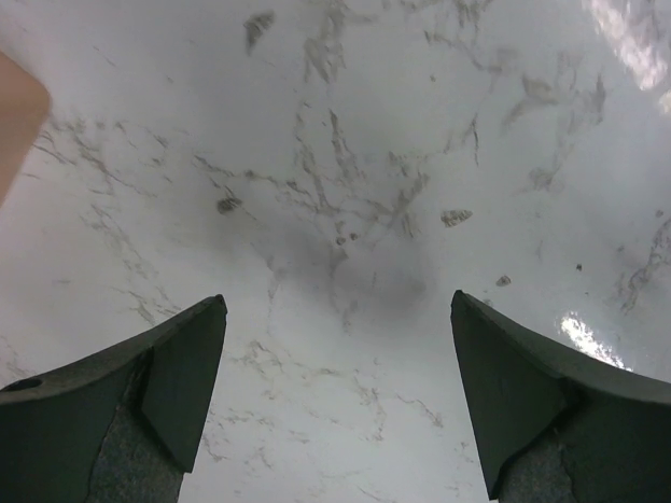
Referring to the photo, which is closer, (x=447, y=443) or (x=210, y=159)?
(x=210, y=159)

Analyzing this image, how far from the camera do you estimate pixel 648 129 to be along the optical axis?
0.431 feet

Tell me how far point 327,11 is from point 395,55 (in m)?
0.025

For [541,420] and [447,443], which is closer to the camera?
[541,420]

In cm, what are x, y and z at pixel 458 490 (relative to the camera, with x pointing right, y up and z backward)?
(6.6, -12.9, -22.4)

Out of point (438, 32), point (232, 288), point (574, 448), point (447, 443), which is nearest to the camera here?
point (574, 448)

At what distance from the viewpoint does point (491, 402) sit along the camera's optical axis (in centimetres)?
10.9

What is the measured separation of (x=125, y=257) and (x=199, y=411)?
0.295ft

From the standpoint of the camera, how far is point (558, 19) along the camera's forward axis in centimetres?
12.1

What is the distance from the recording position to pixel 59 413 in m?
0.062

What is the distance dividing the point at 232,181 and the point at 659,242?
0.514 feet

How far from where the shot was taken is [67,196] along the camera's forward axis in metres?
0.171

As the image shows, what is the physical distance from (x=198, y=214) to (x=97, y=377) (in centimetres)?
9.7

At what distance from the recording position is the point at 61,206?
17.4 cm

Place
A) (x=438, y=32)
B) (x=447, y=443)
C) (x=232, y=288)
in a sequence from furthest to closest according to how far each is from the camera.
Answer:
(x=447, y=443) > (x=232, y=288) > (x=438, y=32)

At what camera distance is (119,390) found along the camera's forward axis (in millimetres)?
79

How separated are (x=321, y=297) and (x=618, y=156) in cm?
11.9

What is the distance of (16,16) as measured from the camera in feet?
0.465

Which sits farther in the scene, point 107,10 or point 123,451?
point 107,10

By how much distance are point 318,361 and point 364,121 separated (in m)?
0.109

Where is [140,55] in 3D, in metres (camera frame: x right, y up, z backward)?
(-0.066, 0.066, -0.142)

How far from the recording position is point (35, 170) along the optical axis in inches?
6.60

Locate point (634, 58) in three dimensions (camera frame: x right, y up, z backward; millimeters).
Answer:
(89, 57, -123)
